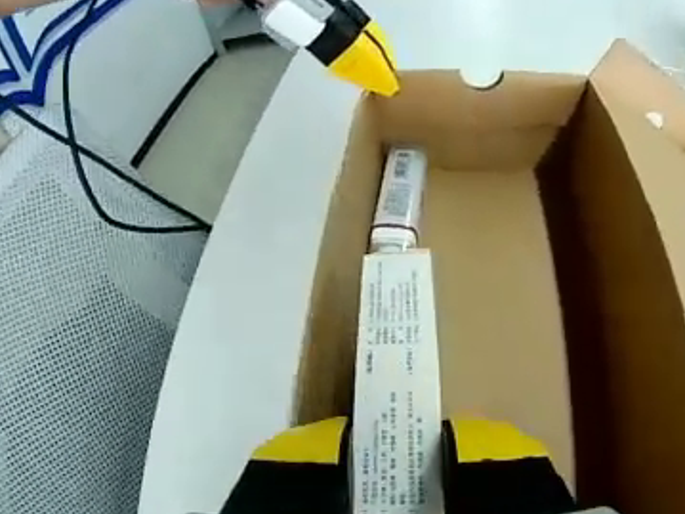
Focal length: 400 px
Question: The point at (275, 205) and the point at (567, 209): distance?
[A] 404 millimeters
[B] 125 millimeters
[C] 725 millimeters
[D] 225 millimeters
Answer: [D]

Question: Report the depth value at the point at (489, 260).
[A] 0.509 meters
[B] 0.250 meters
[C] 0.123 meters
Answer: [B]

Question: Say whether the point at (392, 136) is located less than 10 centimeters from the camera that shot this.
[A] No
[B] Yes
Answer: [A]

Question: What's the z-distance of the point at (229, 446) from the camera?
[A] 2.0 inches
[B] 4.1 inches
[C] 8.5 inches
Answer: [C]

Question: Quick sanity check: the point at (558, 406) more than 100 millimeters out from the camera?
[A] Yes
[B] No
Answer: [A]

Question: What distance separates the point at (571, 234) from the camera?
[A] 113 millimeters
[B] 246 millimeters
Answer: [B]

